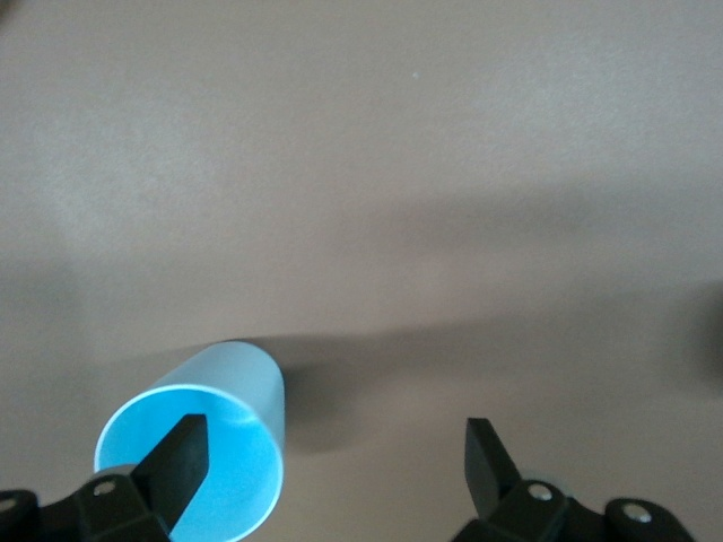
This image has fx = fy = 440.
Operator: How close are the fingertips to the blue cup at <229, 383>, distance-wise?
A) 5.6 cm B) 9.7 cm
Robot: A
